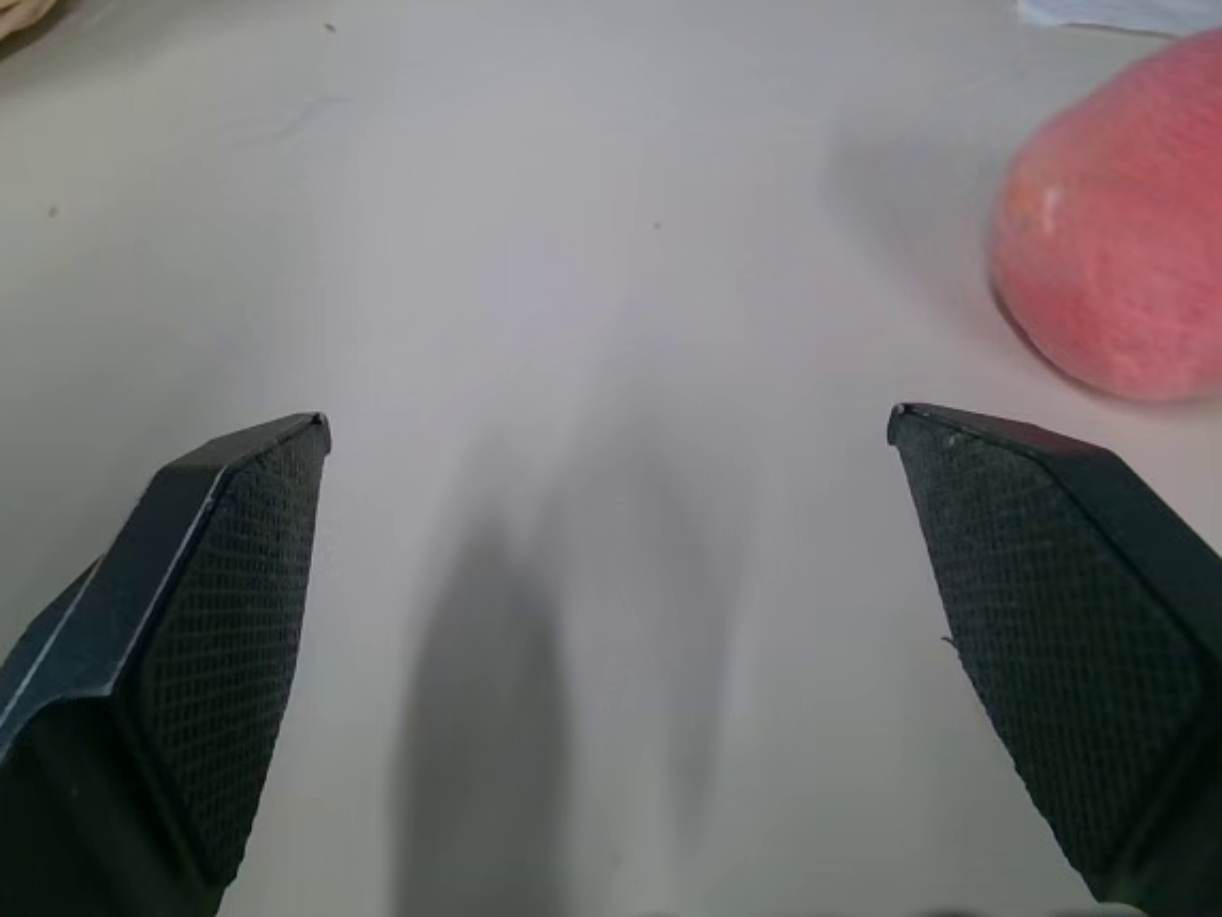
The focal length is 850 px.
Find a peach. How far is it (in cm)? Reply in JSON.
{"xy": [1122, 244], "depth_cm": 15.3}
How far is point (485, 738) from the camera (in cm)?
12.1
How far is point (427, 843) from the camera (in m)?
0.111
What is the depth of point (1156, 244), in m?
0.149
